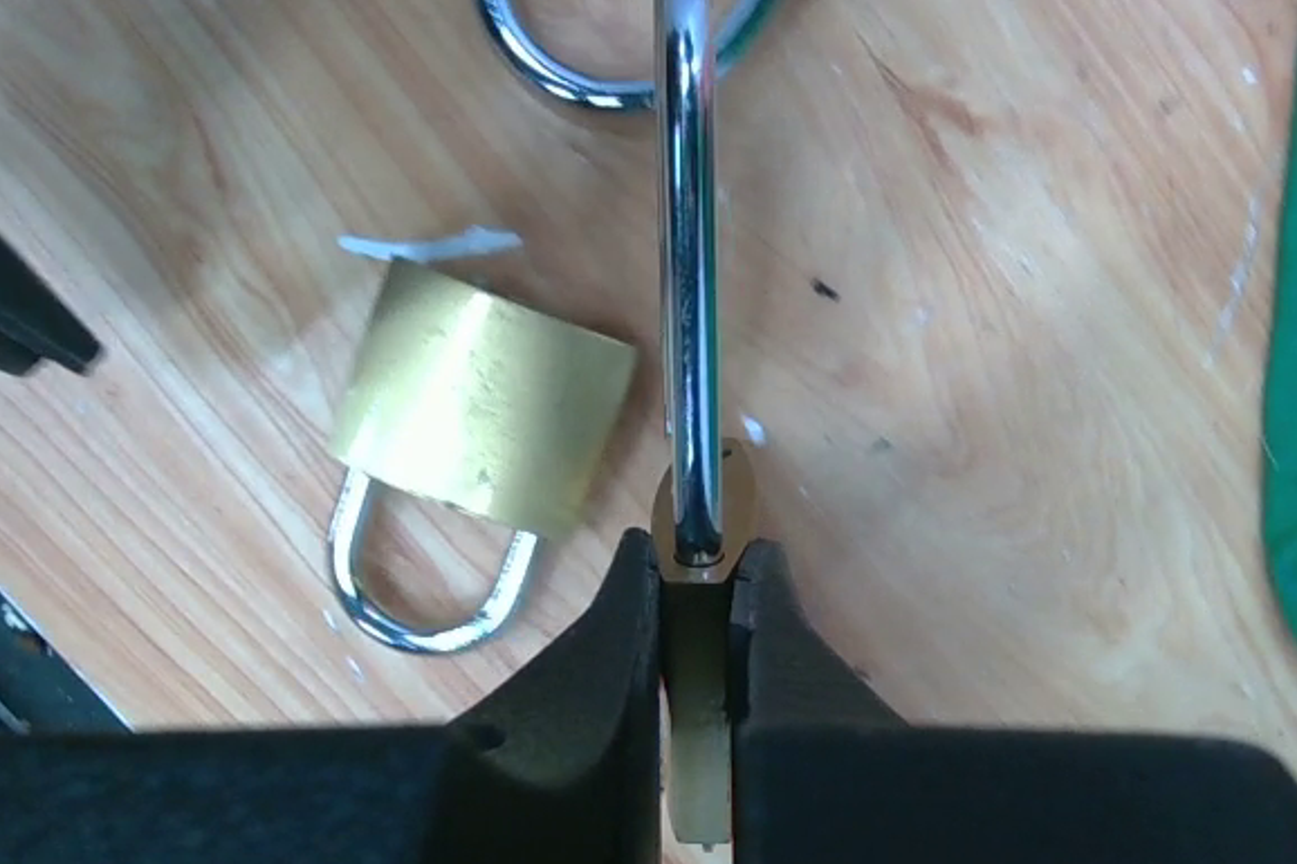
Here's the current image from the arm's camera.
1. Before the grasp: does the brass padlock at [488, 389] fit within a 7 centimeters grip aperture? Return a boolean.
true
